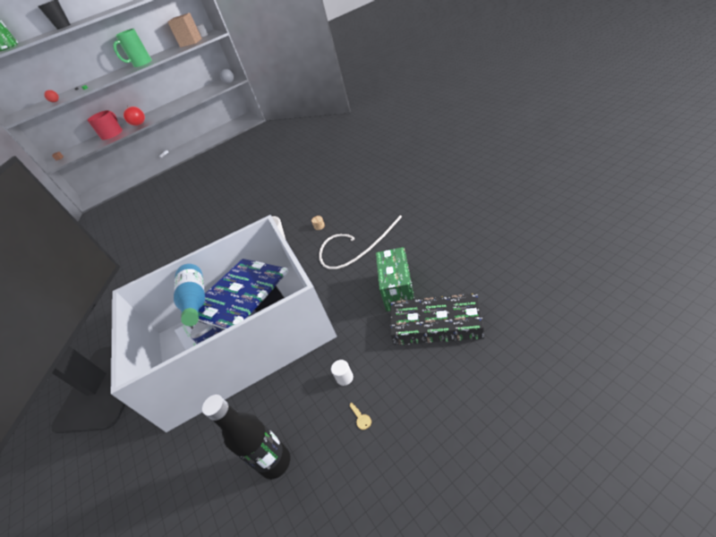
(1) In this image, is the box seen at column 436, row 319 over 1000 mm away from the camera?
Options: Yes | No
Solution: No
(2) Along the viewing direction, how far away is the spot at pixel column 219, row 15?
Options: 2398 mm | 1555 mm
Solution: 1555 mm
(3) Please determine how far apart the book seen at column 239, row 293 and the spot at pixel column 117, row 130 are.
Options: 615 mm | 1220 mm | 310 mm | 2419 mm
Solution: 1220 mm
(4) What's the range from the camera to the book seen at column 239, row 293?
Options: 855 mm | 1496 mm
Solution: 855 mm
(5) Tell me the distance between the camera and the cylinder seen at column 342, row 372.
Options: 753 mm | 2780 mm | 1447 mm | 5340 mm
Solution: 753 mm
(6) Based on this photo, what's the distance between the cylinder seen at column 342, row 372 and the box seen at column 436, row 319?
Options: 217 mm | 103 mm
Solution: 217 mm
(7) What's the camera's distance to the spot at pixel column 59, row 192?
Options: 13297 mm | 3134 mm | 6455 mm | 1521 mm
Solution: 1521 mm
